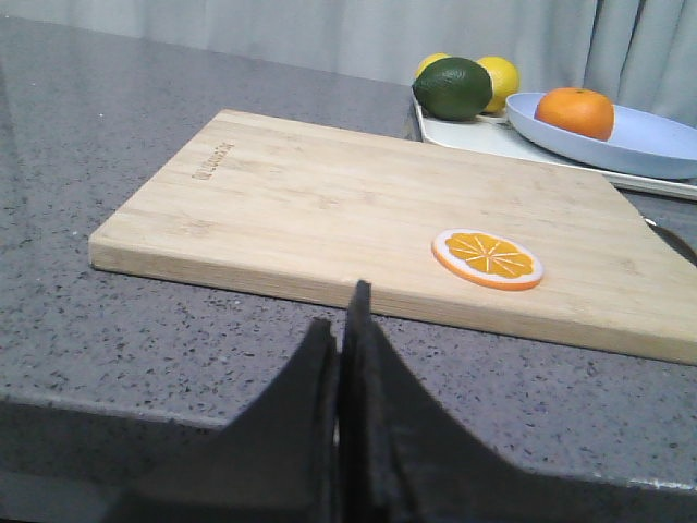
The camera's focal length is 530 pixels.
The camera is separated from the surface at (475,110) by 591 millimeters.
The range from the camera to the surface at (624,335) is 255 millimeters.
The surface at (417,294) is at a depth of 252 millimeters.
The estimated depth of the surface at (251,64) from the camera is 719 millimeters.
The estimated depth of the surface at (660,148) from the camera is 619 millimeters.
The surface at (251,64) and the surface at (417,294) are 558 millimeters apart.
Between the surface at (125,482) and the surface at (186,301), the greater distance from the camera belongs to the surface at (186,301).
